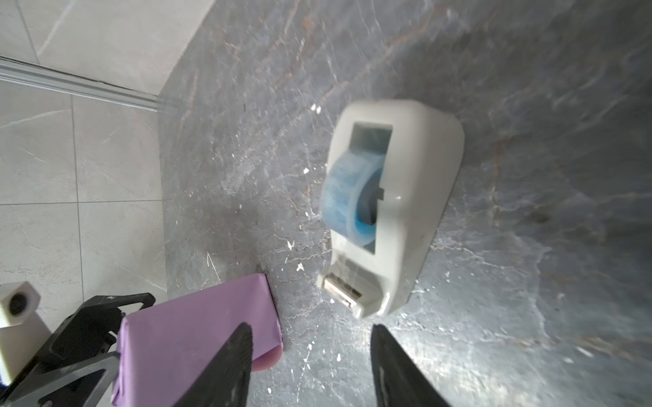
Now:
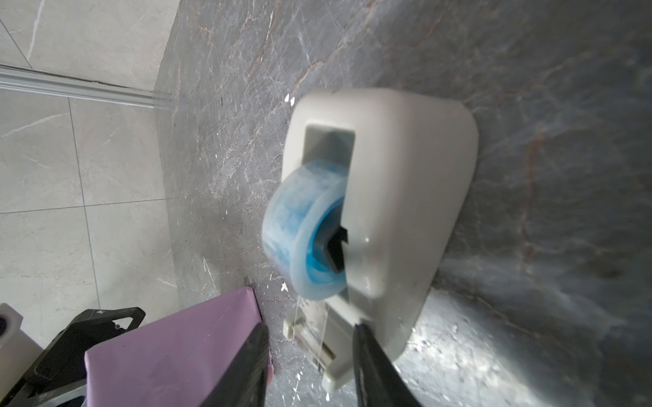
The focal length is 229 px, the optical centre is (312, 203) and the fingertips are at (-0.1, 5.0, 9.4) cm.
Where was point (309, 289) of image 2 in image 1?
[355, 236]
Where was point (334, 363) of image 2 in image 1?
[362, 299]
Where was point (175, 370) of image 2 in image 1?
[199, 340]
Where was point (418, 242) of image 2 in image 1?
[426, 204]
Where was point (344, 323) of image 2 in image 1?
[367, 273]
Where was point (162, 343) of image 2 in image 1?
[187, 316]
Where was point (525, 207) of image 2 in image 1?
[494, 182]
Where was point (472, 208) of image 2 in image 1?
[460, 185]
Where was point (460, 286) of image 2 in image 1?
[451, 242]
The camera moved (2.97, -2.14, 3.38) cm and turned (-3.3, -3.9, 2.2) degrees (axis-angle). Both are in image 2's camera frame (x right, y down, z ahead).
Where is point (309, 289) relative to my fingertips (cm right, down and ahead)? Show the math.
Same point in image 1: (355, 236)
Lens distortion: small
With the camera's turn undone = (355, 236) rotated by (3.3, 3.9, -2.2) degrees = (372, 221)
Disparity in y = 221 - 289 = -68 px
Pixels from centre = 221 - 203 = 18 px
Depth = (focal length * move down - pixels from centre * move ahead) / disparity = (229 * (-2.14) - 18 * 3.38) / (-68) = (-490.06 - 60.84) / (-68) = -550.9 / (-68) = 8.1 cm
Right of the camera = (x - centre x) * depth / focal length = (309 - 312) * 8.1 / 229 = -0.1 cm
Down from the camera = (y - centre y) * depth / focal length = (289 - 203) * 8.1 / 229 = 3.0 cm
Offset = (right, down, depth) - fingertips = (-0.1, 3.0, 8.1) - (-0.1, 5.0, 9.4) = (0.0, -2.0, -1.3) cm
Between the fingers? no
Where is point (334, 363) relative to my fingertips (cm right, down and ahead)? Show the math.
Same point in image 1: (362, 299)
Lens distortion: small
With the camera's turn undone = (362, 299) rotated by (3.3, 3.9, -2.2) degrees = (381, 283)
Disparity in y = 283 - 363 = -80 px
Pixels from centre = 283 - 203 = 80 px
Depth = (focal length * move down - pixels from centre * move ahead) / disparity = (229 * (-2.14) - 80 * 3.38) / (-80) = (-490.06 - 270.4) / (-80) = -760.46 / (-80) = 9.5 cm
Right of the camera: about 1.0 cm
Down from the camera: about 6.3 cm
Offset = (right, down, depth) - fingertips = (1.0, 6.3, 9.5) - (-0.1, 5.0, 9.4) = (1.1, 1.3, 0.1) cm
Between the fingers? maybe
